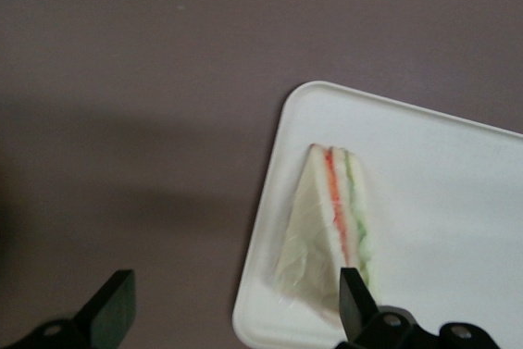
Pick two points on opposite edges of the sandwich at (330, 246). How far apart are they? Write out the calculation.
Physical size ≈ 14.2 cm
Endpoints: (315, 309), (354, 155)
Size in the image = √((354 − 315)² + (309 − 155)²) = 159 px
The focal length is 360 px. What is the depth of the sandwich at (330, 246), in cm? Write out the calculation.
Depth = focal length × physical size ÷ size in the image = 360 × 14.2 ÷ 159 = 32.2 cm
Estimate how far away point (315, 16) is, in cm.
34.3
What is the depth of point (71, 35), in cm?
31.8
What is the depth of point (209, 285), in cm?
34.3
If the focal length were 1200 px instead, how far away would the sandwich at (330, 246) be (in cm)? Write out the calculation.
Depth = focal length × physical size ÷ size in the image = 1200 × 14.2 ÷ 159 = 107.2 cm
